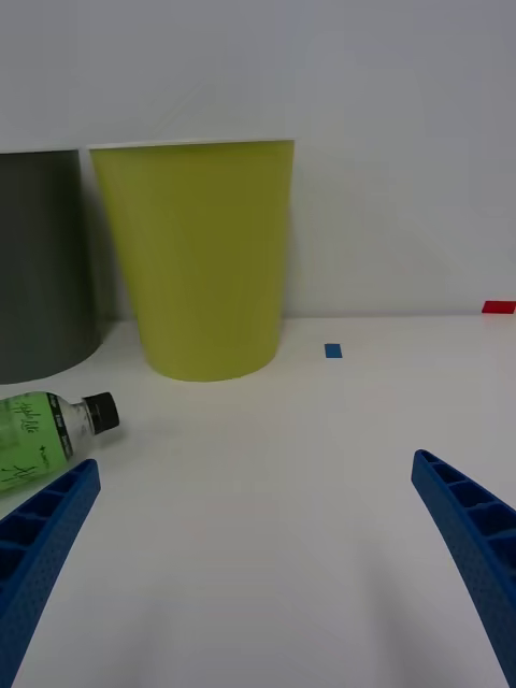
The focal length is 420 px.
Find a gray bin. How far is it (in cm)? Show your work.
Position in the image: (42, 264)
Edge pixels: (49, 152), (49, 374)
Size in pixels = 374 − 152 = 222 px
Actual size ≈ 23.2 cm
Depth = focal length × actual size / size in pixels = 420 × 23.2 / 222 = 43.9 cm
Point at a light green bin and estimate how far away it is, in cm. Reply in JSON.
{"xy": [198, 255], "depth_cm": 37.4}
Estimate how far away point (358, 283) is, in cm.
57.3
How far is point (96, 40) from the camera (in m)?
0.443
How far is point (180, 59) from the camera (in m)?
0.447
